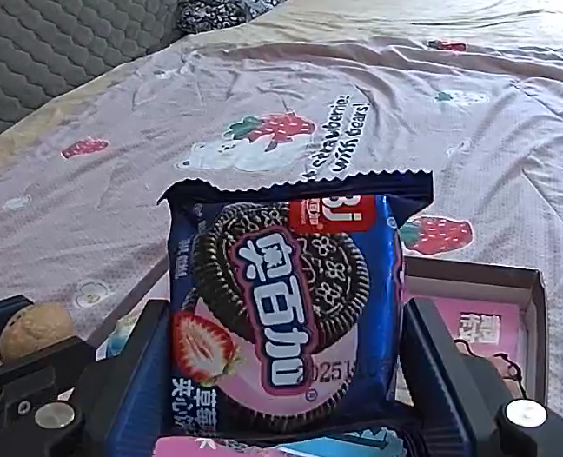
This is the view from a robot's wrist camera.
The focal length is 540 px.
(1) how much further back is point 396,62 compared to point 457,163
I need it in metres. Answer in a sentence.
Solution: Compared with point 457,163, point 396,62 is farther from the lens by 0.289 meters.
(2) how much further back is point 349,47 compared to point 519,300
I need it in metres. Answer in a sentence.
Solution: Compared with point 519,300, point 349,47 is farther from the lens by 0.532 meters.
(3) how much further back is point 451,183 compared to point 173,377
I need it in metres. Answer in a sentence.
Solution: Compared with point 173,377, point 451,183 is farther from the lens by 0.427 meters.
(4) the camera and point 516,183 less than 1 meter apart? Answer yes or no.
Solution: Yes
